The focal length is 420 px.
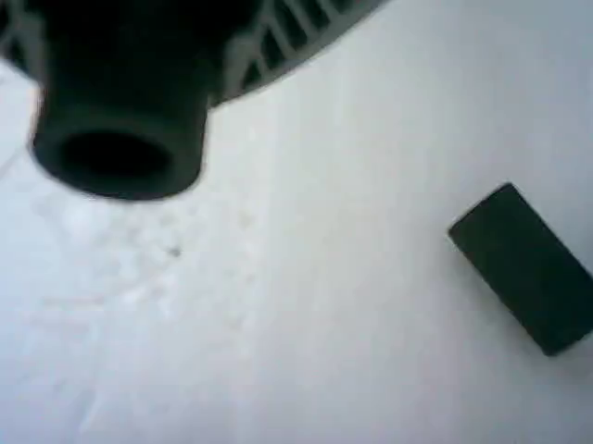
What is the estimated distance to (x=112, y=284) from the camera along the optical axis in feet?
0.787

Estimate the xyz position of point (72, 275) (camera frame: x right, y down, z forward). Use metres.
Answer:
(-0.123, 0.034, 0.239)

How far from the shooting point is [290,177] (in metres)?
0.215

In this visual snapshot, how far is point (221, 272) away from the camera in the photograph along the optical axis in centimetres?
23.5

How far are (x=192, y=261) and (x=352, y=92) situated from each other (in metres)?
0.123

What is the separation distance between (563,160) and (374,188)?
92 mm

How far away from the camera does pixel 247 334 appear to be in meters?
0.248

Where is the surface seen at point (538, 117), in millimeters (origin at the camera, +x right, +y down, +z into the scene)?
(118, -46, 201)

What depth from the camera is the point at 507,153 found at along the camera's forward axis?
207mm

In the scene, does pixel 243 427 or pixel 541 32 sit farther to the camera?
pixel 243 427

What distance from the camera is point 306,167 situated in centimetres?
21.3

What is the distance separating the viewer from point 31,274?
239 millimetres

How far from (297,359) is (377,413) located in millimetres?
64

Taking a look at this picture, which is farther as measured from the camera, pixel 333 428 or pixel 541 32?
pixel 333 428

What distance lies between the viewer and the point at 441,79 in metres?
0.197

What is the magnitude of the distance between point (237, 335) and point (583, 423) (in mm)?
224
